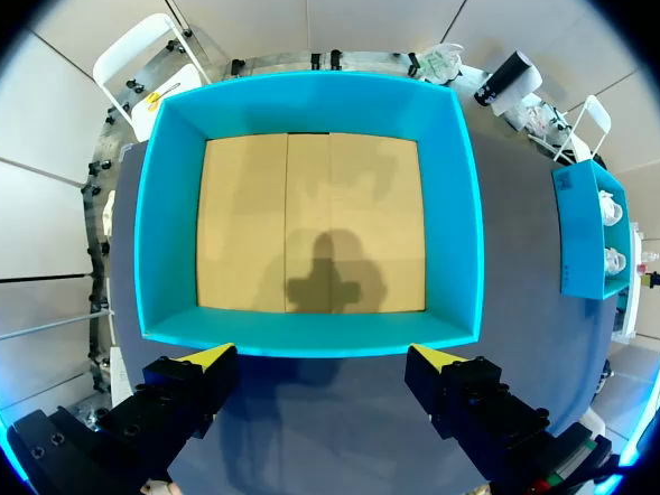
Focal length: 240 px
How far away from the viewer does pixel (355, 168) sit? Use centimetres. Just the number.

34.5

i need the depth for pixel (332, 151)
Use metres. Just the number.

0.345

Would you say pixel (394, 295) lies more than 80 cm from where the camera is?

no

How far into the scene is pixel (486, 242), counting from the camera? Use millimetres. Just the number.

354

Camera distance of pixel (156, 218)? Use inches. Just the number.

9.0

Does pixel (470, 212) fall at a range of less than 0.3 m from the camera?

yes

